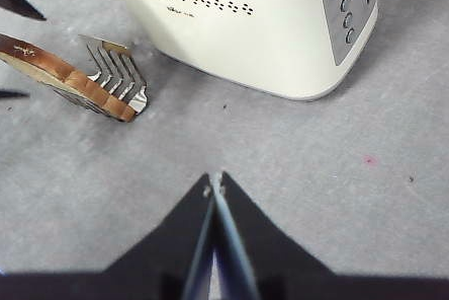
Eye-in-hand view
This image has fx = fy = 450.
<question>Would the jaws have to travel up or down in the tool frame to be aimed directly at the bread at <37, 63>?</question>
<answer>The gripper should go down.</answer>
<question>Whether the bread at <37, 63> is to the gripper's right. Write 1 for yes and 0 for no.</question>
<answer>0</answer>
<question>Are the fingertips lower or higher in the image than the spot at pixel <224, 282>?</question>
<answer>In the image, the fingertips appear higher than the spot at pixel <224, 282>.</answer>
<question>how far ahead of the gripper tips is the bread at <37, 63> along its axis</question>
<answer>That'd be 29.0 cm.</answer>
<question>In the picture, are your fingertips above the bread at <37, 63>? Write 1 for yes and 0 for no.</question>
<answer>0.</answer>
